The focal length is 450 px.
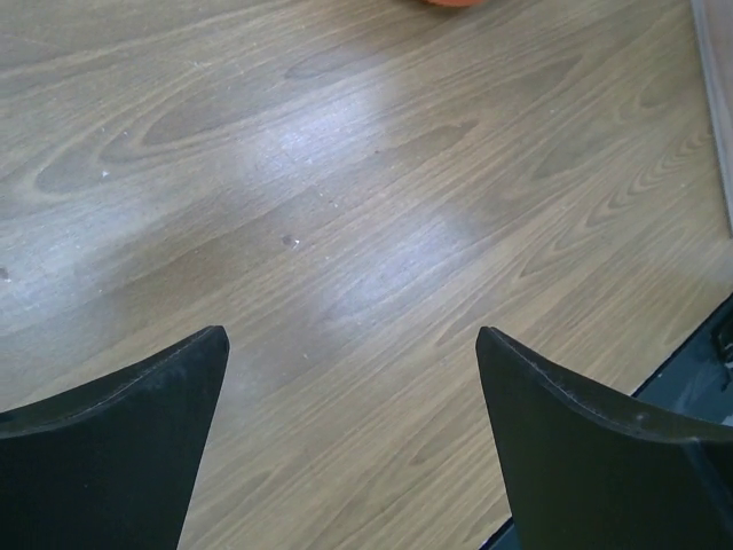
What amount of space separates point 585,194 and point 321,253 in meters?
0.261

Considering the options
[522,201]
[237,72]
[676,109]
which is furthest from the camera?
[676,109]

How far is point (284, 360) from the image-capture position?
29.3 centimetres

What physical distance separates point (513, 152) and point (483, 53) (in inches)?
3.17

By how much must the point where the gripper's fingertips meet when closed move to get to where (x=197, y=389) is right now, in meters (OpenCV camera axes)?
(-0.042, 0.012, -0.024)

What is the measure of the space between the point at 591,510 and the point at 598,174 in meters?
0.406

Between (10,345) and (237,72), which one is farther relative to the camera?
(237,72)

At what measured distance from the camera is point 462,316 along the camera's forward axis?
35.4 centimetres

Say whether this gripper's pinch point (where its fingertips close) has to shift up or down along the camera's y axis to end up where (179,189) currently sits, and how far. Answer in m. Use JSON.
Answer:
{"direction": "up", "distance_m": 0.071}

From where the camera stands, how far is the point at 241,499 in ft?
0.939

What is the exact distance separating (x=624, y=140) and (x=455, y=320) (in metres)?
0.254

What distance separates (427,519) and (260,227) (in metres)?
0.260

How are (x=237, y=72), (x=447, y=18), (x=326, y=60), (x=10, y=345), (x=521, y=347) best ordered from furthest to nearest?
(x=447, y=18) > (x=326, y=60) > (x=237, y=72) > (x=10, y=345) > (x=521, y=347)

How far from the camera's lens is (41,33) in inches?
8.93

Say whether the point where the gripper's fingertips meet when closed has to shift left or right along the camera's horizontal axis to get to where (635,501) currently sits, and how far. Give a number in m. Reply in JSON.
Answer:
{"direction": "right", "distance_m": 0.044}

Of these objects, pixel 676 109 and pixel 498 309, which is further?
pixel 676 109

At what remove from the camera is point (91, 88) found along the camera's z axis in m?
0.237

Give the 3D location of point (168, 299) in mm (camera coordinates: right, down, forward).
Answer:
(-117, 11, 261)

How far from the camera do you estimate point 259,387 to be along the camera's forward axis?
11.30 inches

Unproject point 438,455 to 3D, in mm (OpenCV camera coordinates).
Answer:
(54, 138, 352)

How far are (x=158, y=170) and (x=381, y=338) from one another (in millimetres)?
180

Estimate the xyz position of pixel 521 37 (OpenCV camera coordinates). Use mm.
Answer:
(125, -199, 363)

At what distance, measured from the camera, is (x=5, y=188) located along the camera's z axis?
0.224 meters

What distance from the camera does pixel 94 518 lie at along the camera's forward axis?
3.12 inches

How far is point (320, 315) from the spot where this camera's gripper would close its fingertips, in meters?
0.155

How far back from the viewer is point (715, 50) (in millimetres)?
460
